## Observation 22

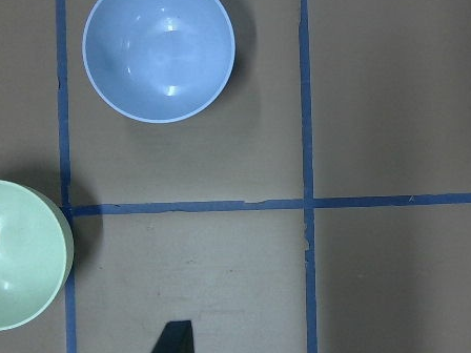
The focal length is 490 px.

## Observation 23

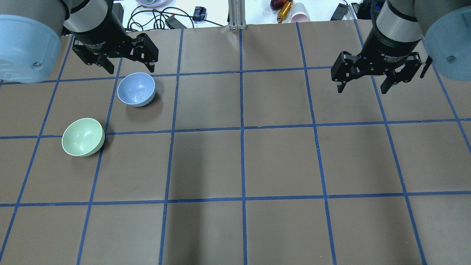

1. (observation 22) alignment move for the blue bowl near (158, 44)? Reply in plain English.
You'd go 15.6cm to the left and 12.8cm up.
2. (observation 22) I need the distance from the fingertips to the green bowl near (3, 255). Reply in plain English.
44.7cm.
